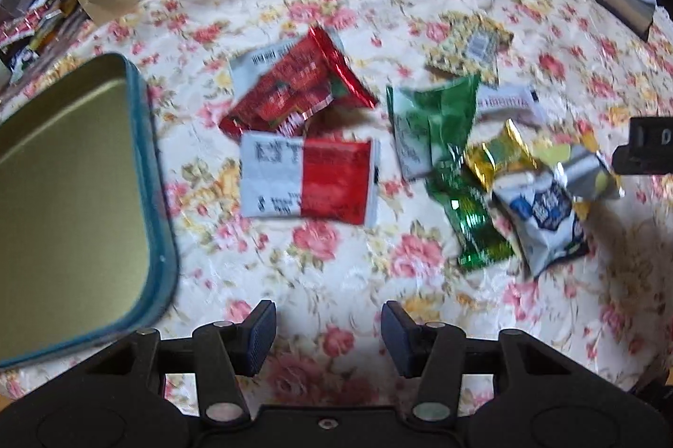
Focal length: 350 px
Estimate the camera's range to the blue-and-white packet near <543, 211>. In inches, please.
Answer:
About 6.3 inches.
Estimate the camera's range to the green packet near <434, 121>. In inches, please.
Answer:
About 6.6 inches.
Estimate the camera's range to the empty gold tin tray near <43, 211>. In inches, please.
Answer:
About 7.9 inches.
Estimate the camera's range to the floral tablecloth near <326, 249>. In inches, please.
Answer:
About 7.3 inches.
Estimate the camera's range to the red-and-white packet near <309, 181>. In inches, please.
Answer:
About 6.9 inches.
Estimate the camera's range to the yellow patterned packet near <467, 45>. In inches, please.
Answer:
About 7.8 inches.
